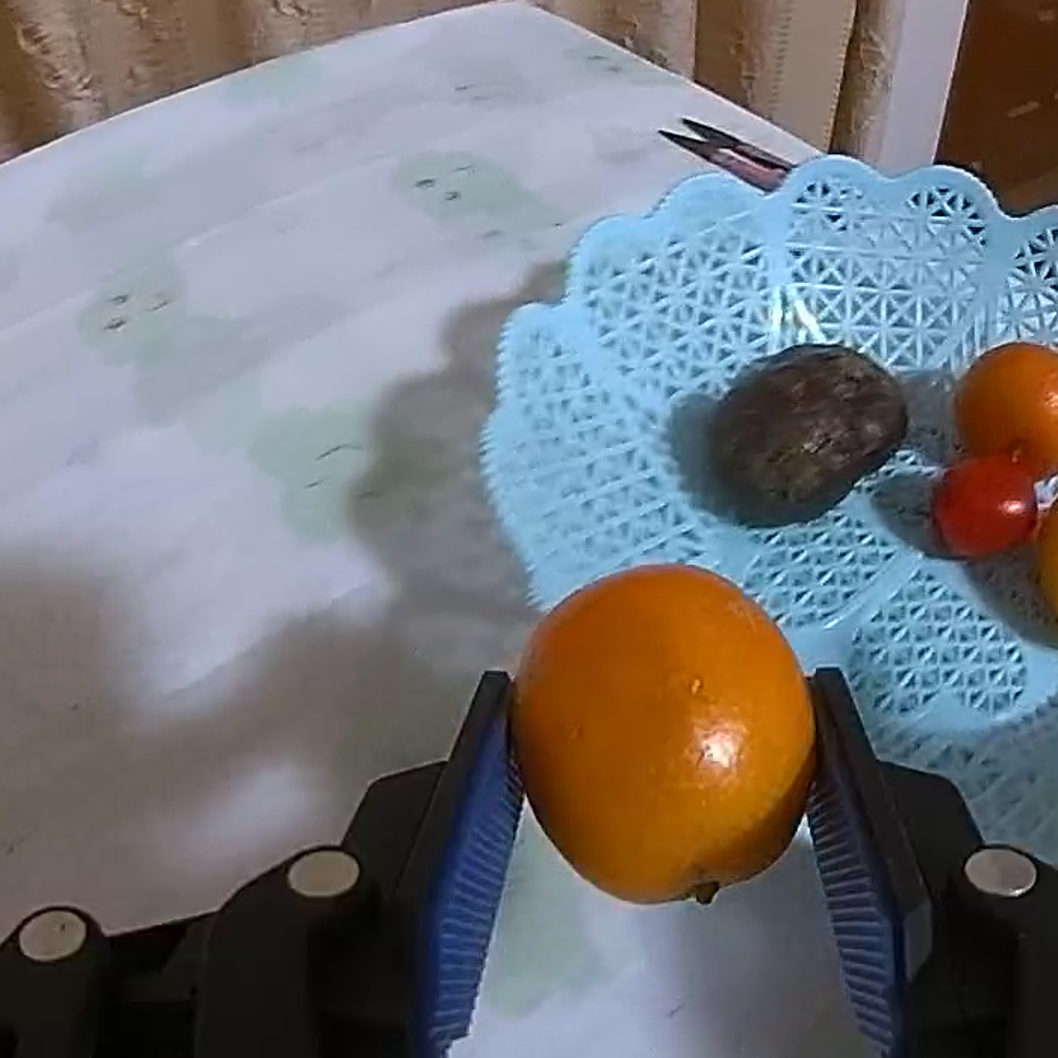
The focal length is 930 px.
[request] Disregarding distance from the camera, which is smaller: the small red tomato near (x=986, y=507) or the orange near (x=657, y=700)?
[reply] the small red tomato
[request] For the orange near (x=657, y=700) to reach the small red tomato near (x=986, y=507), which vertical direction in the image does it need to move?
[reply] up
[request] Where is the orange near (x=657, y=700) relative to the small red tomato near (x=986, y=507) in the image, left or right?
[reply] left
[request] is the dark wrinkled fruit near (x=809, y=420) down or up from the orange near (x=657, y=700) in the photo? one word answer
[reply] up
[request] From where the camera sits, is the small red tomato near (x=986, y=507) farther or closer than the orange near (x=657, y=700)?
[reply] farther
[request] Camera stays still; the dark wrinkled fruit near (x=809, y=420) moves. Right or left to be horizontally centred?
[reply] left
